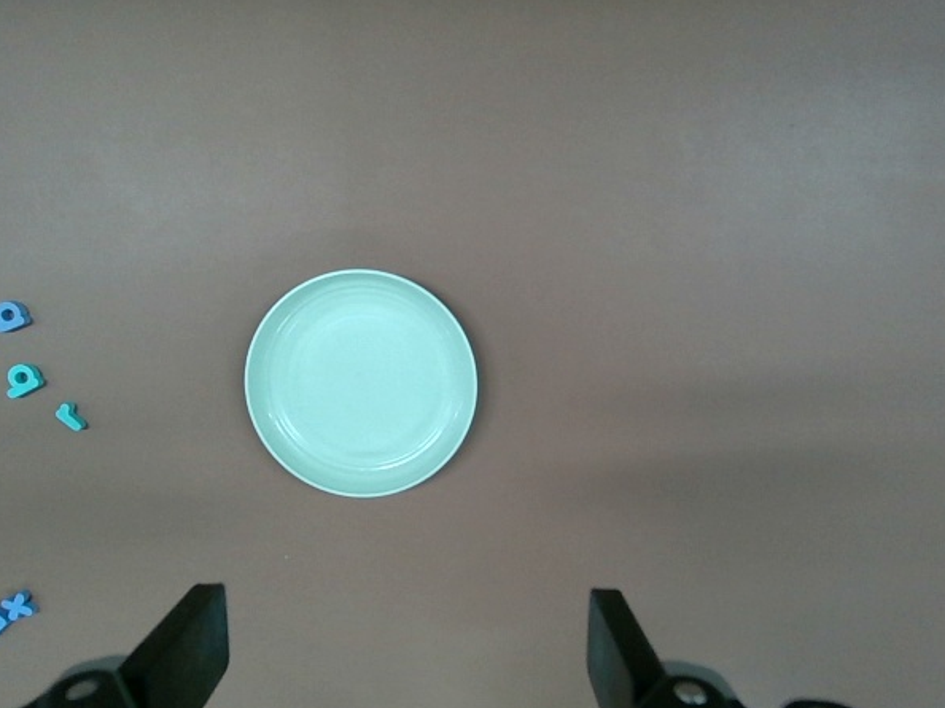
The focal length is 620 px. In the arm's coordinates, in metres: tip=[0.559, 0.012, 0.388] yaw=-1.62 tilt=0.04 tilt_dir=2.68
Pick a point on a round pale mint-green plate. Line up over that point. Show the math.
Round pale mint-green plate: at (360, 366)
Where the gripper would land: (444, 380)
Gap right in the image ≈ -0.074 m
Gap up in the image ≈ 0.012 m
Image right, in the arm's axes = (cos(yaw), sin(yaw)) = (cos(-1.62), sin(-1.62)) = (-0.049, -0.999)
Image up, in the arm's axes = (-sin(yaw), cos(yaw)) = (0.999, -0.049)
Move = gap right × image right + gap up × image up = -0.074 × (-0.049, -0.999) + 0.012 × (0.999, -0.049) = (0.016, 0.073) m
Goal = tip + move = (0.559, 0.012) + (0.016, 0.073) = (0.575, 0.085) m
Length of the move = √(0.016² + 0.073²) = 0.075 m
Lined up before the move (within 0.02 m)? 0.075 ≥ 0.02, so no
